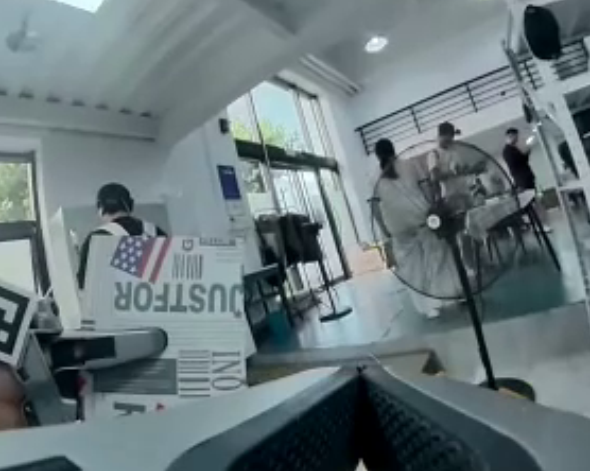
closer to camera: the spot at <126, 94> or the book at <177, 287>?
The book at <177, 287> sits closer.
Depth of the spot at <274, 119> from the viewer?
It's roughly 582.8 cm from the lens.
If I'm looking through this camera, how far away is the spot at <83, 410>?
About 27.8 cm.
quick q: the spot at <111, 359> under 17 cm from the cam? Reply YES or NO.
NO
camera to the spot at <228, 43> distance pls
244.2 cm or so.
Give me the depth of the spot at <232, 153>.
Looks like 435.9 cm.
